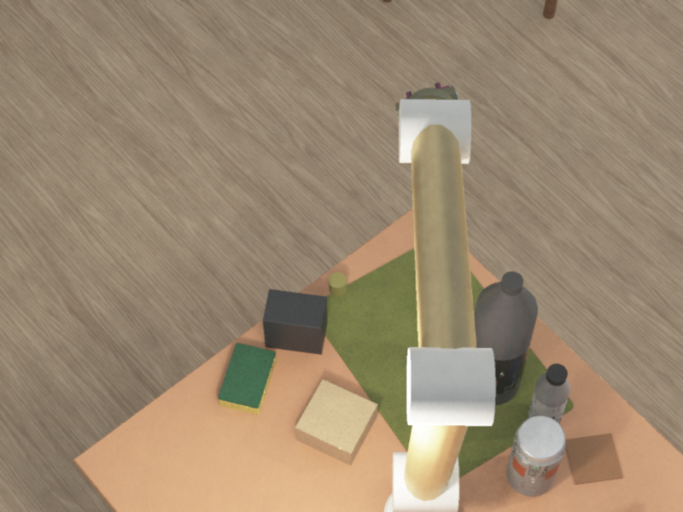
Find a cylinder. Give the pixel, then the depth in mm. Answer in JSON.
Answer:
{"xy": [337, 284], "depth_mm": 2338}

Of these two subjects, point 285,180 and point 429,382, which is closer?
point 429,382

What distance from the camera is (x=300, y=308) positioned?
2.25 m

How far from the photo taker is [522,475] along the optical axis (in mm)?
2131

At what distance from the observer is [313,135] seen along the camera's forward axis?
3268mm

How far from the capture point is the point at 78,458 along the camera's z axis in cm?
221.8

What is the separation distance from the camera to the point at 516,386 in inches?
88.00

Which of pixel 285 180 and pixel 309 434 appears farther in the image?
pixel 285 180

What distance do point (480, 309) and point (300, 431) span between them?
1.118 ft

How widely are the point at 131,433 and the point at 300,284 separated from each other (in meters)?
0.89

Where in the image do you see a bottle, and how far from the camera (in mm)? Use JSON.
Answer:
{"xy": [551, 393], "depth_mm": 2132}

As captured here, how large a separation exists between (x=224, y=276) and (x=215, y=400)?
839 millimetres

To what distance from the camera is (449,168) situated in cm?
178.0

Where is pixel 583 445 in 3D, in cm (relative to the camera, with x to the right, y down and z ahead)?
(36.6, 28.7, 222.7)

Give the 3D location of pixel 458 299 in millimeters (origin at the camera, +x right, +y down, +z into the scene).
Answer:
(128, 48, 1614)

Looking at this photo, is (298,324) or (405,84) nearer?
(298,324)

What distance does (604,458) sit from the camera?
2.22m

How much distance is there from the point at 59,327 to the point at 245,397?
0.90m

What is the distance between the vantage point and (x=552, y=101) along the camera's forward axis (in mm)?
3316
